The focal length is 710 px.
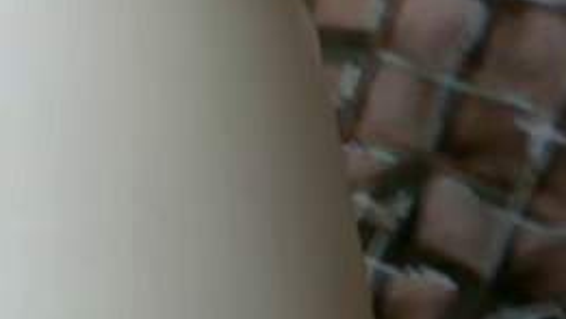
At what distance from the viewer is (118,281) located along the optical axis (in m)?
0.07

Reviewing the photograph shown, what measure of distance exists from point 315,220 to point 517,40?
216mm

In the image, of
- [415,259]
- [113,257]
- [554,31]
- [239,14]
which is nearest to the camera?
[113,257]

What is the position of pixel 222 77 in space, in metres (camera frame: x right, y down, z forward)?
(-0.008, -0.010, 0.087)

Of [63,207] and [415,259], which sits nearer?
[63,207]

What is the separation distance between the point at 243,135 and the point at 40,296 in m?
0.03

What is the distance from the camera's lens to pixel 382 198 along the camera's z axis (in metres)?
0.30

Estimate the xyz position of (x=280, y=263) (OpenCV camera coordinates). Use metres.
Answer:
(-0.001, 0.011, 0.079)

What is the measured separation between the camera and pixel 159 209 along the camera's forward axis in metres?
0.07

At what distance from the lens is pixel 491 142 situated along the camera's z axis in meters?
0.29

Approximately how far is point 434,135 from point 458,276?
55mm

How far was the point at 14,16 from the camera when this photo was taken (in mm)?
88

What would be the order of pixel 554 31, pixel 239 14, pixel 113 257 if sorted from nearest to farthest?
pixel 113 257
pixel 239 14
pixel 554 31

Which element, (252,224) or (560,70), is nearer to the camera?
(252,224)

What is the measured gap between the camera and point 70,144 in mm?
77

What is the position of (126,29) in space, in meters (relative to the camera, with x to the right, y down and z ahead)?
(-0.019, -0.016, 0.086)

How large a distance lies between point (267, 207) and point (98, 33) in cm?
3.0

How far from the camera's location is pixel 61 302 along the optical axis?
68 millimetres

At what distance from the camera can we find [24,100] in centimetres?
8.0

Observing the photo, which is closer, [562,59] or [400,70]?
[562,59]

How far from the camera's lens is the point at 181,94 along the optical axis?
0.271 feet

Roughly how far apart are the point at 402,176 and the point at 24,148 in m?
0.24
